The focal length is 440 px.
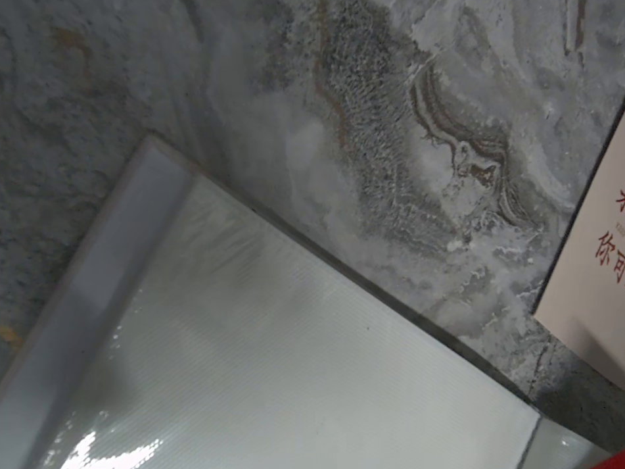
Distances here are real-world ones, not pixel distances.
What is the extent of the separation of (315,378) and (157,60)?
94 millimetres

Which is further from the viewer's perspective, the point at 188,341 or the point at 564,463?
the point at 564,463

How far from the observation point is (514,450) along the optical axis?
0.593ft

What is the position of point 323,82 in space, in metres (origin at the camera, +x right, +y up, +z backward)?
(0.003, 0.043, -0.137)

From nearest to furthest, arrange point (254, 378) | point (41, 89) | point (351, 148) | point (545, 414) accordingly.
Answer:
point (41, 89), point (254, 378), point (351, 148), point (545, 414)

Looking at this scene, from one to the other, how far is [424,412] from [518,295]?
0.068 metres

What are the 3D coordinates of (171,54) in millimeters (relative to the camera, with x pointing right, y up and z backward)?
(-37, 43, -115)

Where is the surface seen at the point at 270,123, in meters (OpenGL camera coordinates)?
(-0.013, 0.030, -0.129)

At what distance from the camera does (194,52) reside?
0.386ft

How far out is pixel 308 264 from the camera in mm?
130

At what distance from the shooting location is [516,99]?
0.179 meters

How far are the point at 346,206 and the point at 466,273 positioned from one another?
0.061m

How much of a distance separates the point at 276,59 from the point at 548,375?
0.580 feet

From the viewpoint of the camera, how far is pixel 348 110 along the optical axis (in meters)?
0.142

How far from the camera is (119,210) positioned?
0.355 feet

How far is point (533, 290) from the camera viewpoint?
7.67 inches

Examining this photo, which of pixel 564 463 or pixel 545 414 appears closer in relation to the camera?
pixel 564 463

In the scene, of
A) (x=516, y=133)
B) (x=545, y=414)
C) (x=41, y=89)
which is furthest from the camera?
(x=545, y=414)

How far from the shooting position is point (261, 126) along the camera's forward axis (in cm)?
12.8

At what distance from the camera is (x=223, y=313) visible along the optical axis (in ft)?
0.388

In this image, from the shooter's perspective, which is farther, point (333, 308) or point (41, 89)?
point (333, 308)

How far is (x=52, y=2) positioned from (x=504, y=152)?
0.512ft

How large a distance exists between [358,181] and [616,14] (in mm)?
150
